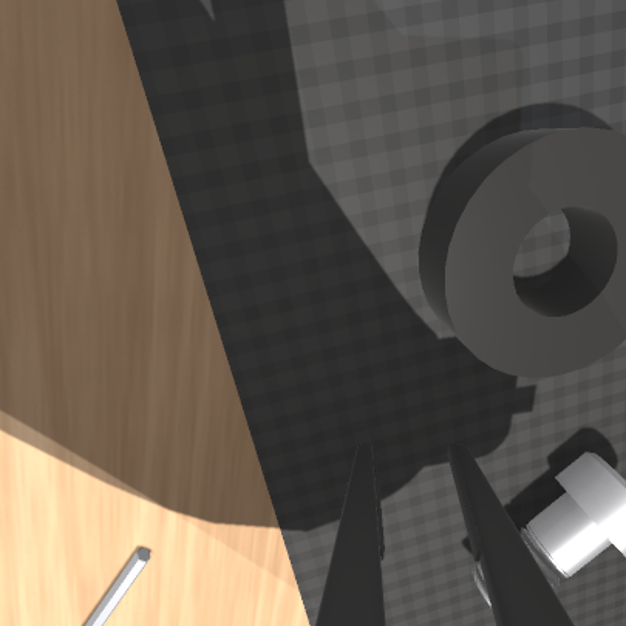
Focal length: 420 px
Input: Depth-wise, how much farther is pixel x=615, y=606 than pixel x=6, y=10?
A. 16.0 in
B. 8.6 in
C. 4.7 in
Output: C
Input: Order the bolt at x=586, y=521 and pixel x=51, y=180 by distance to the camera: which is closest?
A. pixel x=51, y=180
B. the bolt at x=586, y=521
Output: A
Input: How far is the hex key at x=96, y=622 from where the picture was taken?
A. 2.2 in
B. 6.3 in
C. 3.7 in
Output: B
